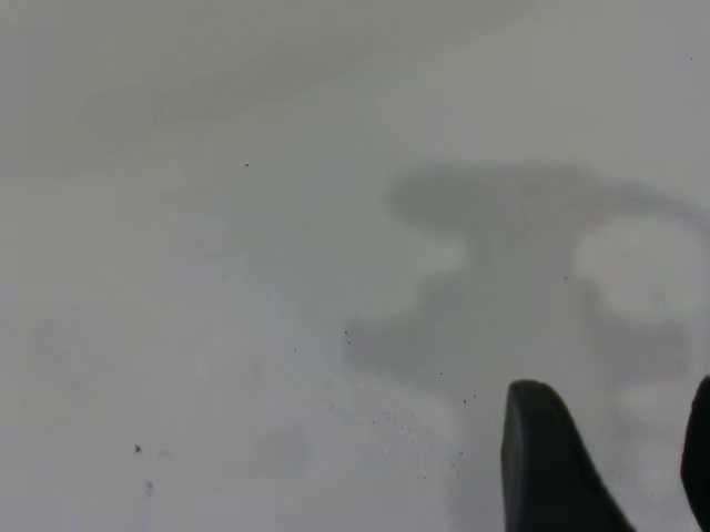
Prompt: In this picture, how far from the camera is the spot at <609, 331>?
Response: It's 322 mm away.

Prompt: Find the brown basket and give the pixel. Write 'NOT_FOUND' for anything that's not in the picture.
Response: NOT_FOUND

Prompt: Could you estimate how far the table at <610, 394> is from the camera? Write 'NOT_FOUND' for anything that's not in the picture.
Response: Close to 324 mm.

